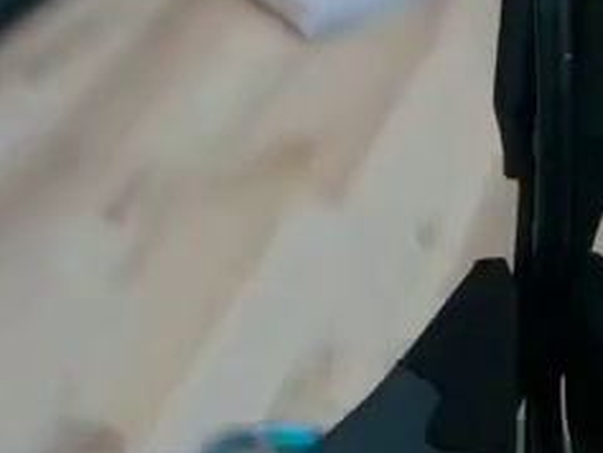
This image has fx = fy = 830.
Work out how far the spot at pixel 304,87 is from the camera's viewpoint.
A: 25.7 cm
B: 51.1 cm
C: 101.9 cm
B: 51.1 cm
Report the depth value at the spot at pixel 553,85.
A: 13.7 cm
B: 9.6 cm
B: 9.6 cm
quick q: the spot at pixel 82,194 farther from cam than the spot at pixel 156,365?
A: Yes
B: No
A: Yes
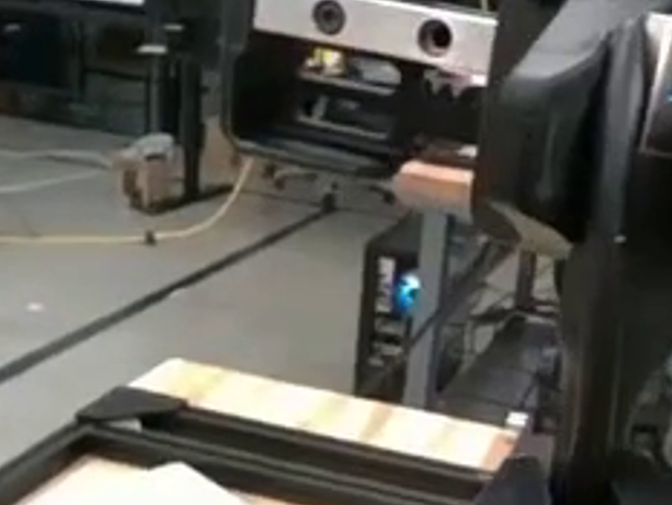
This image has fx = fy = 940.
Work out how far the spot at pixel 102,96 is from the camera's viewpoint.
A: 832.5 cm
B: 580.0 cm
B: 580.0 cm
Report the depth value at the spot at pixel 142,116.
A: 859.3 cm
B: 384.2 cm
C: 574.6 cm
C: 574.6 cm
quick q: the spot at pixel 128,264 farther from cam than the spot at pixel 439,64?
A: No
B: Yes
B: Yes
